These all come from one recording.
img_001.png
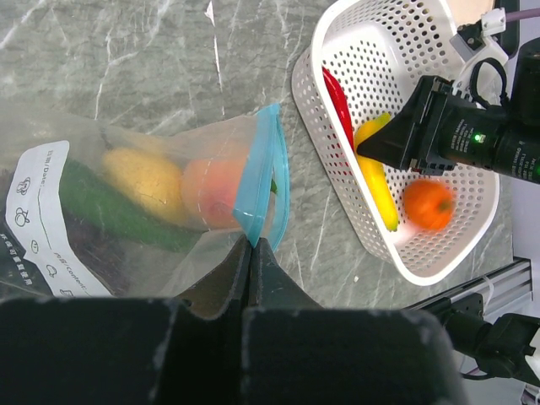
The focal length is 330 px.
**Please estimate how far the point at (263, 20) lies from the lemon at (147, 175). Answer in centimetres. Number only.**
25.1

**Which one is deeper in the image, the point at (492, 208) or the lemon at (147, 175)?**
point at (492, 208)

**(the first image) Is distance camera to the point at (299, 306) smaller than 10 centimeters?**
yes

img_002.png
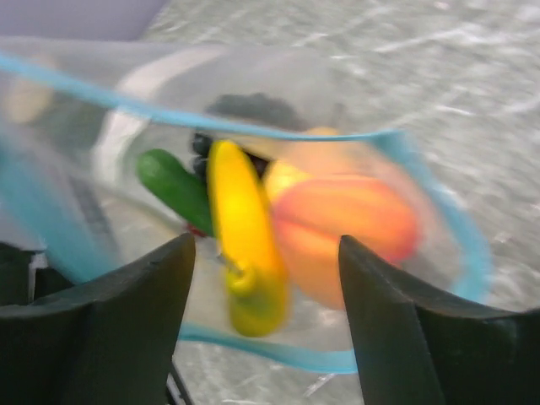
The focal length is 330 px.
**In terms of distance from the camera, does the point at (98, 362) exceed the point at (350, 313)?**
no

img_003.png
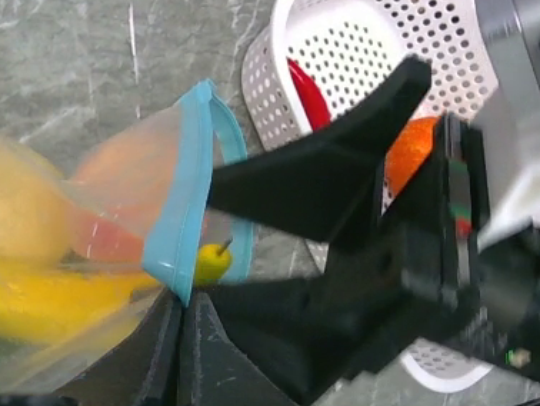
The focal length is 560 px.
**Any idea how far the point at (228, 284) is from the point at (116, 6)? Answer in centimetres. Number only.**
29.2

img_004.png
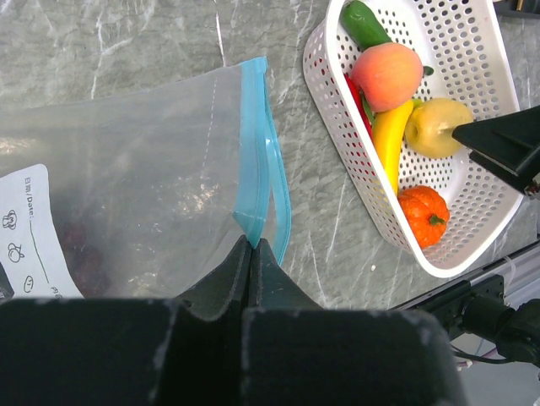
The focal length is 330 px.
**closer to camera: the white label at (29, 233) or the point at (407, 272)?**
white label at (29, 233)

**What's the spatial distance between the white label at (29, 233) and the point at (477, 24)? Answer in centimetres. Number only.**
48.7

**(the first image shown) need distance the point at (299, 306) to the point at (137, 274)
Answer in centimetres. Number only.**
27.4

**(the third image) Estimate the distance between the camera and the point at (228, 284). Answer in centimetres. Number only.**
20.0

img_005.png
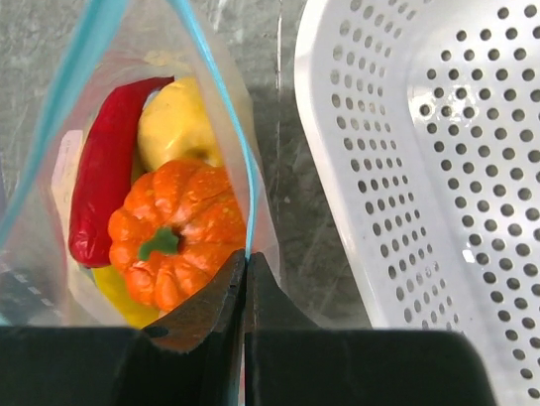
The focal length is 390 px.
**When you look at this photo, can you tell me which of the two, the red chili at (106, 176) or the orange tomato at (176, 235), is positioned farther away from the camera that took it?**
red chili

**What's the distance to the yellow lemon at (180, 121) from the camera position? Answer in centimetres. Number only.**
21.5

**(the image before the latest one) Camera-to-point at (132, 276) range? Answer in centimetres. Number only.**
31.7

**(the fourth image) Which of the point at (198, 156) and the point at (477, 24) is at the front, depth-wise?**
point at (198, 156)

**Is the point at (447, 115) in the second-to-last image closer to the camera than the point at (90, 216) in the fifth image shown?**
no

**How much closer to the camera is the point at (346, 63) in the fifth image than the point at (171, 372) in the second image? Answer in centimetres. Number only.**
13.7

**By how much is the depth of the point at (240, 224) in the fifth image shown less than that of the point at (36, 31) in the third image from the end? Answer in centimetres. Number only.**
19.9

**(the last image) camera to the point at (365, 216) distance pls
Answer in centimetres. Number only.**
19.6

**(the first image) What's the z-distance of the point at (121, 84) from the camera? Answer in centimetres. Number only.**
31.9

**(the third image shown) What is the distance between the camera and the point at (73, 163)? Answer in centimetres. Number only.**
38.2

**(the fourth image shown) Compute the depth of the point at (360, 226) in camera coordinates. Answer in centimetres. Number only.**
43.6

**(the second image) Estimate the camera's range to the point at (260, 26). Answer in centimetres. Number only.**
39.1

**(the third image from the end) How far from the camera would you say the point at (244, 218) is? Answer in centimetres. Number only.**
26.5

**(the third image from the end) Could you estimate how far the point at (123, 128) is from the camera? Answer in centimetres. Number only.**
40.6

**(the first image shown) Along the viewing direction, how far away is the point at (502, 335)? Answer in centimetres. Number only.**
46.4

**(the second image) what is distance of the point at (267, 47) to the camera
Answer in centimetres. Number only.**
37.9

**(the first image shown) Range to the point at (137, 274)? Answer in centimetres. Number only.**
31.4

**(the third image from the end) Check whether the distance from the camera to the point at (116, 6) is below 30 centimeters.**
no

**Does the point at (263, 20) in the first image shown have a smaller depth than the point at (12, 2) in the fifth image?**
yes

